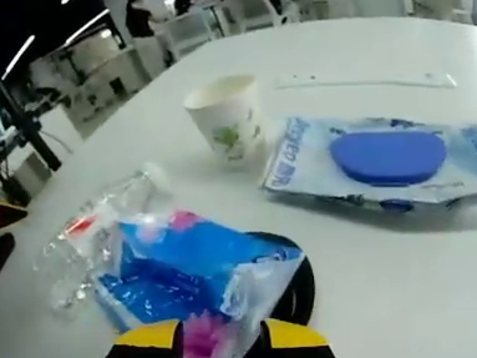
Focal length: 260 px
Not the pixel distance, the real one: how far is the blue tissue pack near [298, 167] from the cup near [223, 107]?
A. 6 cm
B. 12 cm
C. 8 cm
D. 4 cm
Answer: C. 8 cm
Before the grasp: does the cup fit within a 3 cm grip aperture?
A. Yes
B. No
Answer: B. No
